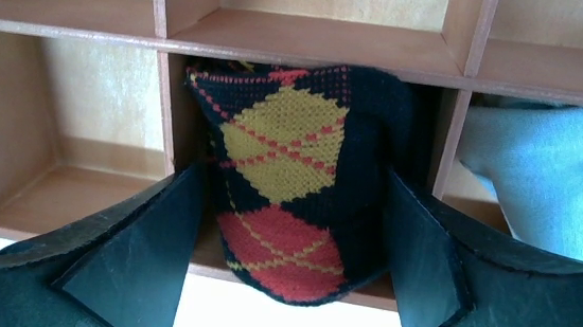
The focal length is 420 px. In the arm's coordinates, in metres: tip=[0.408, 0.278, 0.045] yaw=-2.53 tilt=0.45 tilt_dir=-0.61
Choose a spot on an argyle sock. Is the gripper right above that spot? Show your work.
Argyle sock: pixel (296, 180)
Spot straight below the gripper: (289, 176)
Error right in the picture ≈ 0.008 m
Error up in the picture ≈ 0.018 m
Picture right, in the arm's axes = (cos(yaw), sin(yaw)) = (cos(-2.53), sin(-2.53)) = (-0.819, -0.574)
Picture up, in the arm's axes = (-sin(yaw), cos(yaw)) = (0.574, -0.819)
Move = error right × picture right + error up × picture up = 0.008 × (-0.819, -0.574) + 0.018 × (0.574, -0.819) = (0.004, -0.019) m
New position = tip + move = (0.408, 0.278) + (0.004, -0.019) = (0.412, 0.259) m
Length of the move = √(0.004² + (-0.019)²) = 0.019 m
Lined up (within 0.02 m)? 0.019 < 0.02, so yes
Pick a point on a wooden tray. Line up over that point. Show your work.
Wooden tray: pixel (306, 42)
Spot straight below the gripper: (289, 176)
Error right in the picture ≈ 0.006 m
Error up in the picture ≈ 0.049 m
Picture right, in the arm's axes = (cos(yaw), sin(yaw)) = (cos(-2.53), sin(-2.53)) = (-0.819, -0.574)
Picture up, in the arm's axes = (-sin(yaw), cos(yaw)) = (0.574, -0.819)
Move = error right × picture right + error up × picture up = 0.006 × (-0.819, -0.574) + 0.049 × (0.574, -0.819) = (0.023, -0.044) m
New position = tip + move = (0.408, 0.278) + (0.023, -0.044) = (0.431, 0.234) m
Length of the move = √(0.023² + (-0.044)²) = 0.050 m
Lined up to begin with (within 0.02 m)? 0.050 ≥ 0.02, so no
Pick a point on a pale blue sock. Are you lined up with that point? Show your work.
Pale blue sock: pixel (550, 175)
Spot straight below the gripper: (289, 176)
Error right in the picture ≈ 0.083 m
Error up in the picture ≈ 0.012 m
Picture right, in the arm's axes = (cos(yaw), sin(yaw)) = (cos(-2.53), sin(-2.53)) = (-0.819, -0.574)
Picture up, in the arm's axes = (-sin(yaw), cos(yaw)) = (0.574, -0.819)
Move = error right × picture right + error up × picture up = 0.083 × (-0.819, -0.574) + 0.012 × (0.574, -0.819) = (-0.061, -0.057) m
New position = tip + move = (0.408, 0.278) + (-0.061, -0.057) = (0.347, 0.221) m
Length of the move = √((-0.061)² + (-0.057)²) = 0.083 m
Lined up (within 0.02 m)? 0.083 ≥ 0.02, so no
